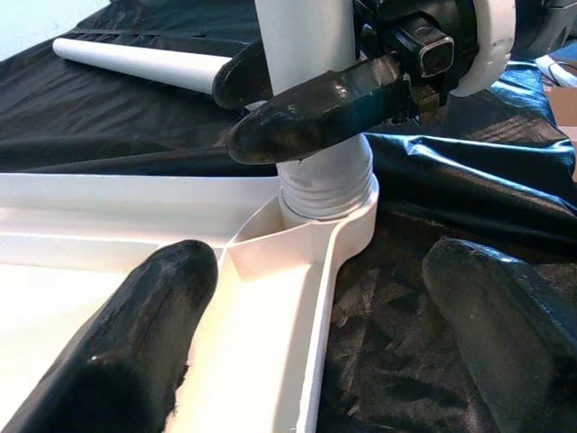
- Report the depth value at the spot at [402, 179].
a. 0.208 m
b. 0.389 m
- a.
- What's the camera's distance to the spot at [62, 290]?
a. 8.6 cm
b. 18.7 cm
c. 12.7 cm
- b.
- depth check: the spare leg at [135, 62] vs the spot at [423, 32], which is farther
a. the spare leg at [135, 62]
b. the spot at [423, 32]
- a.
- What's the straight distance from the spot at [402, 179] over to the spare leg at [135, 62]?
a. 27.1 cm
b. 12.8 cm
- a.
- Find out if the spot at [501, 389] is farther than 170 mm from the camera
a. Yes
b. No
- b.
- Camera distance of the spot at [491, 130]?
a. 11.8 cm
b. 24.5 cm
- b.
